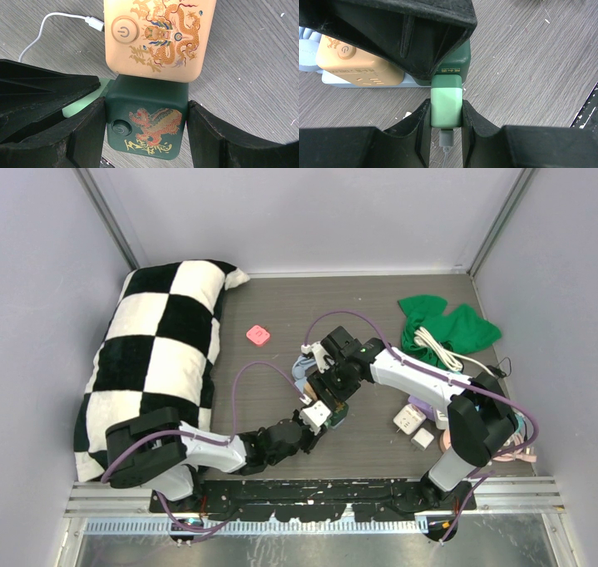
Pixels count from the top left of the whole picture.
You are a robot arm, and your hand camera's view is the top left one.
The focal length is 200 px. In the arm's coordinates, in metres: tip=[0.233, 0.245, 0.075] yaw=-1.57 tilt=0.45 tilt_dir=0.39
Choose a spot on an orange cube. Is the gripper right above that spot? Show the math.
Orange cube: at (159, 24)
Going straight down, the gripper lands at: (147, 103)
Gap right in the picture ≈ 0.012 m
Gap up in the picture ≈ 0.063 m
Picture right, in the arm's axes = (cos(yaw), sin(yaw)) = (cos(-1.57), sin(-1.57)) = (0.001, -1.000)
Picture up, in the arm's axes = (-sin(yaw), cos(yaw)) = (1.000, 0.001)
Move = gap right · picture right + gap up · picture up = 0.012 · (0.001, -1.000) + 0.063 · (1.000, 0.001) = (0.063, -0.012) m
Target = tip + move = (0.233, 0.245) + (0.063, -0.012) = (0.296, 0.233) m
Distance to move = √(0.063² + (-0.012)²) = 0.064 m
Lined up (within 0.02 m)? 0.064 ≥ 0.02, so no
